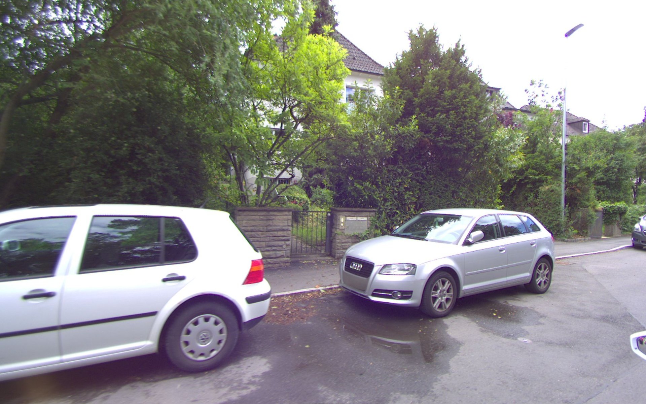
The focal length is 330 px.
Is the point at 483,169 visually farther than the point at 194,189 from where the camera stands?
Yes

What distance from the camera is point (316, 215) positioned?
12971mm

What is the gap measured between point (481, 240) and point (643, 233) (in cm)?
1072

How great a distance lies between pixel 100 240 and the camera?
300 cm

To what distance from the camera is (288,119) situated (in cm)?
640

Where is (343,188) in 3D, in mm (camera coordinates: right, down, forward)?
(495, -432, 9367)

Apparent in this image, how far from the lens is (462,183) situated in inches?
387

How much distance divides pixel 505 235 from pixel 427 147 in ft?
13.0

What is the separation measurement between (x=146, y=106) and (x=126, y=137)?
64 cm

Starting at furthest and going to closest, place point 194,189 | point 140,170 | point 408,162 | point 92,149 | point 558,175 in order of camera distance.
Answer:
1. point 558,175
2. point 408,162
3. point 194,189
4. point 140,170
5. point 92,149

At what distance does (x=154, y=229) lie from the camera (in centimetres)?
288

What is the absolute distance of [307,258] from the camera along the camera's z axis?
24.3 ft

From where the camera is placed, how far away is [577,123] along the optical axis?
37384 mm

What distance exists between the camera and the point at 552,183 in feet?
42.6

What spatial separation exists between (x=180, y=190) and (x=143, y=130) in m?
1.47

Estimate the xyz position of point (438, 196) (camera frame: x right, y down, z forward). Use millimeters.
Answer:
(3121, -220, 9167)

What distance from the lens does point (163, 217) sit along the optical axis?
3.00 metres

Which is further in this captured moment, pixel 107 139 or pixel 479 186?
pixel 479 186

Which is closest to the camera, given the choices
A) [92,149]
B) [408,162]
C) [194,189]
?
[92,149]

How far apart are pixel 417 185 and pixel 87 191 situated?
25.2 ft

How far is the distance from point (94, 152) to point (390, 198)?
6.28 m

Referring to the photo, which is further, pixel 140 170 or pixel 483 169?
pixel 483 169

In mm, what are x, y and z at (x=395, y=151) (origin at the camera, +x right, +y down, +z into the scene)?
(1783, -1292, 8415)
